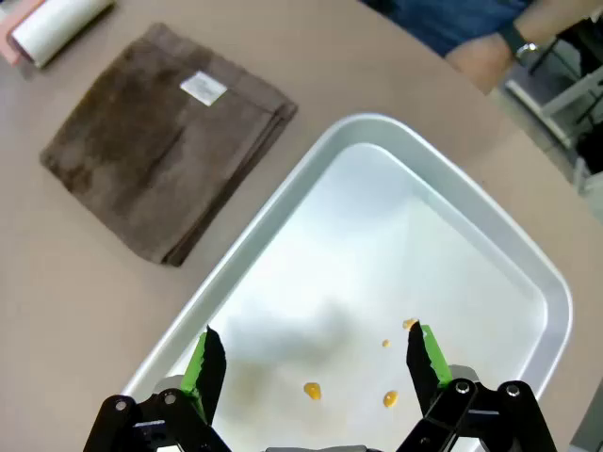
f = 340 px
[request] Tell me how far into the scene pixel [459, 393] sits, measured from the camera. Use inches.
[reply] 3.4 in.
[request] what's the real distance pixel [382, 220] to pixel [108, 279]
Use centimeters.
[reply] 21.6 cm.
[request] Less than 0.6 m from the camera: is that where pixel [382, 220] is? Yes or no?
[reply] Yes.
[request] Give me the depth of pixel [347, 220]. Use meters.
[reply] 0.261 m.
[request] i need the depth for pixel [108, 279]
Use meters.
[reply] 0.231 m.
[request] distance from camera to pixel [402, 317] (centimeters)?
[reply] 25.4 cm.
